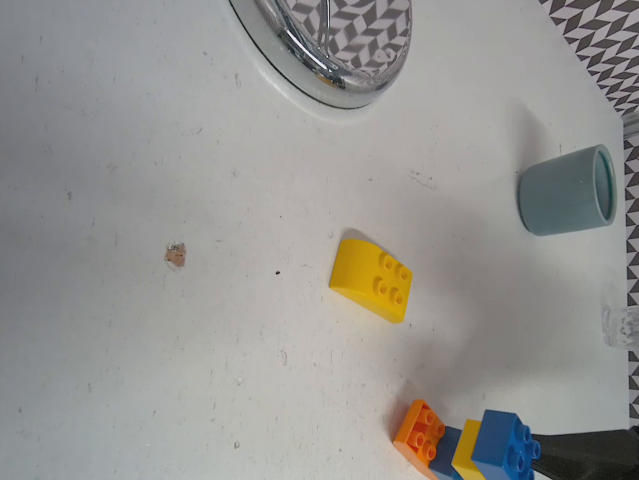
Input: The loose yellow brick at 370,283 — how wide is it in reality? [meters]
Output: 0.036 meters
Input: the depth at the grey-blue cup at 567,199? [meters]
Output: Maybe 0.382 meters.
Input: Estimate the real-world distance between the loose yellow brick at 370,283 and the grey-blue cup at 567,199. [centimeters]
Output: 27.2 centimeters or so.
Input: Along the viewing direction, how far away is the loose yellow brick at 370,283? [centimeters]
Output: About 24.1 centimeters.
